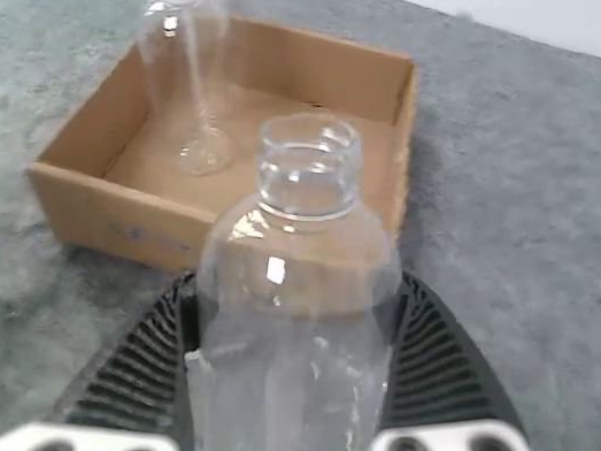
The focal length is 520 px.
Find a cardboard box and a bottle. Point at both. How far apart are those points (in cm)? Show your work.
Cardboard box: pixel (114, 192), depth ≈ 21.2 cm
Bottle: pixel (300, 272), depth ≈ 10.6 cm
Offset across the image ≈ 8.1 cm
Depth offset = 21.2 - 10.6 = 10.6 cm
Straight-line distance = √(offset across the image² + depth offset²) = √(8.1² + 10.6²) = 13.3 cm
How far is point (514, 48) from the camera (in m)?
0.439
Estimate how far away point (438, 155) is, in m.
0.336
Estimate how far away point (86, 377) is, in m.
0.084
